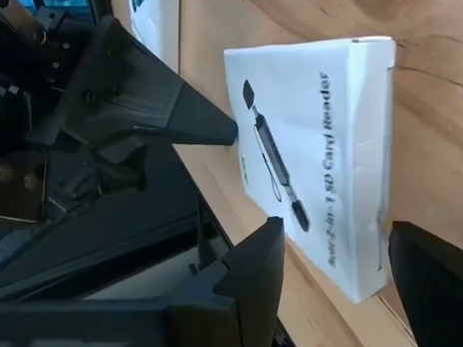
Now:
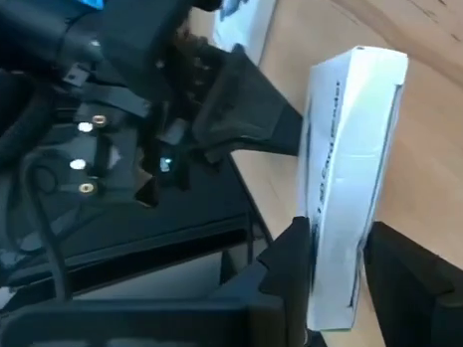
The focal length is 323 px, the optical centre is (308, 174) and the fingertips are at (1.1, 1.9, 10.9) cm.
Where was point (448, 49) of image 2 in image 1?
[320, 22]
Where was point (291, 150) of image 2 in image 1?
[207, 139]
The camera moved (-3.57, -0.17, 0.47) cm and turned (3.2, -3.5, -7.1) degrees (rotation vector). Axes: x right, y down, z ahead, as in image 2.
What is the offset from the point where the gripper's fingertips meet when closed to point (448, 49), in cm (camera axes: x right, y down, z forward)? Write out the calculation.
Match in image 1: (320, 22)
Lens distortion: small
Corrected for the turn = (320, 22) rotated by (-3.2, 3.5, 7.1) degrees = (357, 46)
Disparity in x = 357 - 448 = -91 px
Pixels from centre = 357 - 308 = 49 px
Depth = (focal length * move right - pixels from centre * move ahead) / disparity = (323 * (-3.57) - 49 * 0.47) / (-91) = (-1153.11 - 23.03) / (-91) = -1176.14 / (-91) = 12.9 cm
Right of the camera = (x - centre x) * depth / focal length = (448 - 308) * 12.9 / 323 = 5.6 cm
Down from the camera = (y - centre y) * depth / focal length = (49 - 174) * 12.9 / 323 = -5.0 cm
From the fingertips = (right, down, depth) - fingertips = (5.6, -5.0, 12.9) - (1.1, 1.9, 10.9) = (4.5, -6.9, 2.0) cm
Would closing now pinch that exact spot? no
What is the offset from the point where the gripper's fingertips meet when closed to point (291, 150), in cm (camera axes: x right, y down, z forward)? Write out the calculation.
Match in image 1: (207, 139)
Lens distortion: small
Corrected for the turn = (207, 139) rotated by (-3.2, 3.5, 7.1) degrees = (233, 147)
Disparity in x = 233 - 291 = -58 px
Pixels from centre = 233 - 308 = -75 px
Depth = (focal length * move right - pixels from centre * move ahead) / disparity = (323 * (-3.57) - (-75) * 0.47) / (-58) = (-1153.11 - (-35.25)) / (-58) = -1117.86 / (-58) = 19.3 cm
Right of the camera = (x - centre x) * depth / focal length = (291 - 308) * 19.3 / 323 = -1.0 cm
Down from the camera = (y - centre y) * depth / focal length = (150 - 174) * 19.3 / 323 = -1.4 cm
From the fingertips = (right, down, depth) - fingertips = (-1.0, -1.4, 19.3) - (1.1, 1.9, 10.9) = (-2.1, -3.3, 8.4) cm
Would closing now pinch that exact spot? no
